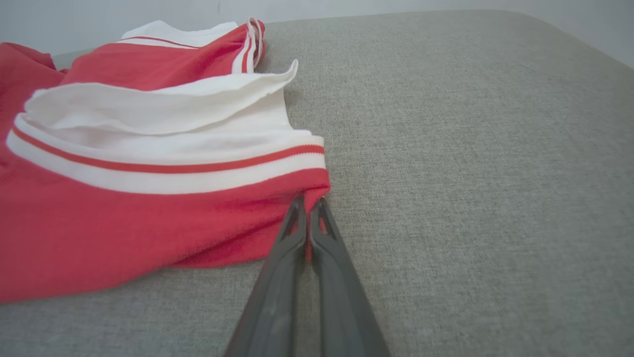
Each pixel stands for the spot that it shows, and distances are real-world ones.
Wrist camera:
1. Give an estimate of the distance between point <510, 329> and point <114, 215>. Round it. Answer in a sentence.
The estimated distance from point <114, 215> to point <510, 329> is 7 in.
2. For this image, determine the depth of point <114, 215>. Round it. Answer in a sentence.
Point <114, 215> is at a depth of 4 in.
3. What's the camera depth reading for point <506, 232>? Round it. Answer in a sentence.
The distance between the lens and point <506, 232> is 4 in.
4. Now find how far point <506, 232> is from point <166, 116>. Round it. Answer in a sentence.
The distance of point <166, 116> from point <506, 232> is about 7 in.
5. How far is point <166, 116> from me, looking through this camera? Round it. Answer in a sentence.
The depth of point <166, 116> is 6 in.
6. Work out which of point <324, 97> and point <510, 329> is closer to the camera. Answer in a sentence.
Weighing point <324, 97> against point <510, 329> for camera distance, the nearer is point <510, 329>.
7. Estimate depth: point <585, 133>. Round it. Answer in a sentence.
In camera coordinates, point <585, 133> has a depth of 5 in.
